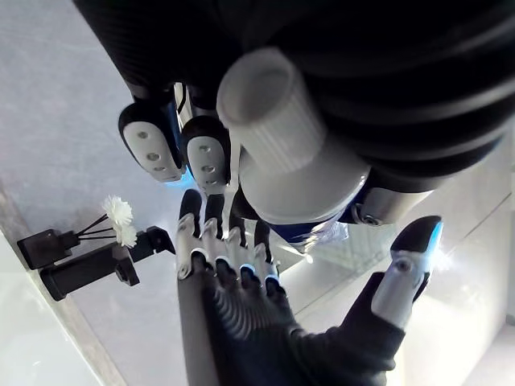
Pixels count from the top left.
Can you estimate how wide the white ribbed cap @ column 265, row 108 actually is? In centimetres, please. I'd put it at 2cm.
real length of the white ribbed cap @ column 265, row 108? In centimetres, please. Around 3cm, longest side.
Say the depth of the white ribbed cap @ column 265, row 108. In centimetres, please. The camera is 5cm from the white ribbed cap @ column 265, row 108.
